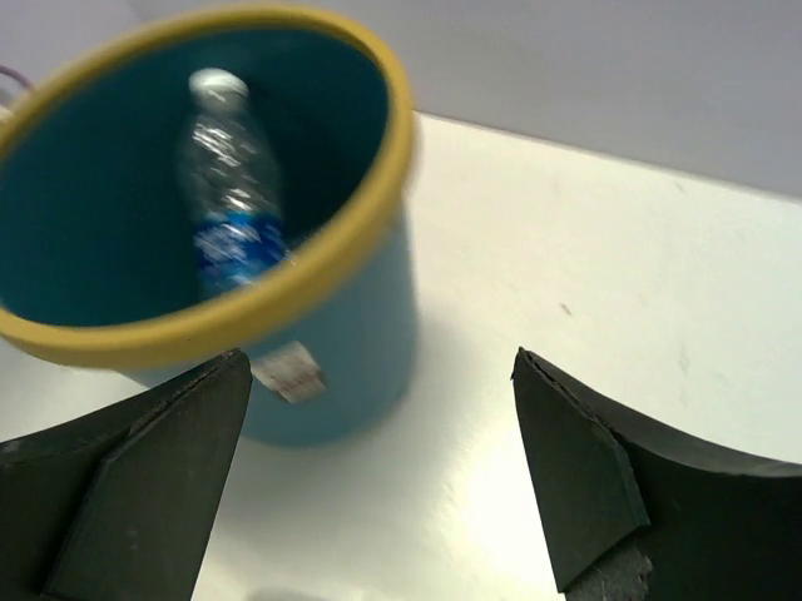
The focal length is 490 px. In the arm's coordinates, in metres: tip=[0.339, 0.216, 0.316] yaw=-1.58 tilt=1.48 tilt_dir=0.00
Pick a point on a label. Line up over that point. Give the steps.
Label: pixel (291, 372)
Spot straight below the gripper: (445, 531)
Error right in the picture ≈ -0.069 m
Error up in the picture ≈ 0.050 m
Picture right, in the arm's axes = (cos(yaw), sin(yaw)) = (cos(-1.58), sin(-1.58)) = (-0.009, -1.000)
Picture up, in the arm's axes = (-sin(yaw), cos(yaw)) = (1.000, -0.009)
Move = error right × picture right + error up × picture up = -0.069 × (-0.009, -1.000) + 0.050 × (1.000, -0.009) = (0.051, 0.069) m
Goal = tip + move = (0.339, 0.216) + (0.051, 0.069) = (0.390, 0.285) m
Length of the move = √(0.051² + 0.069²) = 0.086 m
Already lined up (within 0.02 m)? 0.086 ≥ 0.02, so no
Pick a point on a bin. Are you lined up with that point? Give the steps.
Bin: pixel (102, 293)
Spot straight below the gripper: (445, 531)
Error right in the picture ≈ -0.215 m
Error up in the picture ≈ 0.121 m
Picture right, in the arm's axes = (cos(yaw), sin(yaw)) = (cos(-1.58), sin(-1.58)) = (-0.009, -1.000)
Picture up, in the arm's axes = (-sin(yaw), cos(yaw)) = (1.000, -0.009)
Move = error right × picture right + error up × picture up = -0.215 × (-0.009, -1.000) + 0.121 × (1.000, -0.009) = (0.123, 0.214) m
Goal = tip + move = (0.339, 0.216) + (0.123, 0.214) = (0.462, 0.430) m
Length of the move = √(0.123² + 0.214²) = 0.247 m
Lined up (within 0.02 m)? 0.247 ≥ 0.02, so no
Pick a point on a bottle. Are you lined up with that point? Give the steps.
Bottle: pixel (229, 178)
Spot straight below the gripper: (445, 531)
Error right in the picture ≈ -0.117 m
Error up in the picture ≈ 0.177 m
Picture right, in the arm's axes = (cos(yaw), sin(yaw)) = (cos(-1.58), sin(-1.58)) = (-0.009, -1.000)
Picture up, in the arm's axes = (-sin(yaw), cos(yaw)) = (1.000, -0.009)
Move = error right × picture right + error up × picture up = -0.117 × (-0.009, -1.000) + 0.177 × (1.000, -0.009) = (0.178, 0.115) m
Goal = tip + move = (0.339, 0.216) + (0.178, 0.115) = (0.517, 0.331) m
Length of the move = √(0.178² + 0.115²) = 0.212 m
Lined up (within 0.02 m)? 0.212 ≥ 0.02, so no
